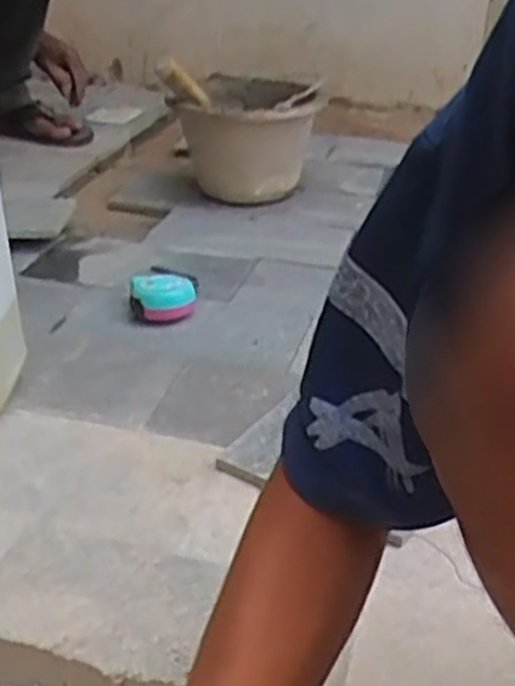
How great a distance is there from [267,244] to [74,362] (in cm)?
41.3

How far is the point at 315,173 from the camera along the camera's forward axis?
60.09 inches

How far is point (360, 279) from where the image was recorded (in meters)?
0.37

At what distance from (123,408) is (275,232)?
0.51 meters

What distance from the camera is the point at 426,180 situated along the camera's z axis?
33.0 cm

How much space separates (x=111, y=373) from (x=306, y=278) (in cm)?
35.4

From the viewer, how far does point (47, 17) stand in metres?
1.68

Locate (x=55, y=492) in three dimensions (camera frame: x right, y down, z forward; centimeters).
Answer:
(-18.0, 13.3, 76.6)

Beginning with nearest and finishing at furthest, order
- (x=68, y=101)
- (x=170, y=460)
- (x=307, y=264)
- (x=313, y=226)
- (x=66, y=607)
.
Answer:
1. (x=66, y=607)
2. (x=170, y=460)
3. (x=307, y=264)
4. (x=313, y=226)
5. (x=68, y=101)

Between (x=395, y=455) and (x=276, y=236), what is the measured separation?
3.109 feet

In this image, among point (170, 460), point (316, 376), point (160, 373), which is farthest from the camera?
point (160, 373)

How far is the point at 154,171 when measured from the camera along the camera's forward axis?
5.250 ft

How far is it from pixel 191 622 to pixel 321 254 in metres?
0.70

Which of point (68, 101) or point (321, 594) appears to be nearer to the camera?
point (321, 594)

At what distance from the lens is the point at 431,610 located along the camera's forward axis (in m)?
0.66

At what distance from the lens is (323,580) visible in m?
0.40

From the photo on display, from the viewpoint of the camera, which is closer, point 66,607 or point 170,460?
point 66,607

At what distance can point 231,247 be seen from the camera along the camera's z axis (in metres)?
1.26

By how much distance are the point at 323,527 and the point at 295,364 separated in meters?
0.59

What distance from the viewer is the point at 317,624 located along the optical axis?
1.279 ft

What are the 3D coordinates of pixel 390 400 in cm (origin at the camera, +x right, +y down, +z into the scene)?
(5.7, 2.5, 36.9)

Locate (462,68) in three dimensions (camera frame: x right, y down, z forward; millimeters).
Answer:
(451, -603, 1933)

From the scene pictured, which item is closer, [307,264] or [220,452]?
[220,452]
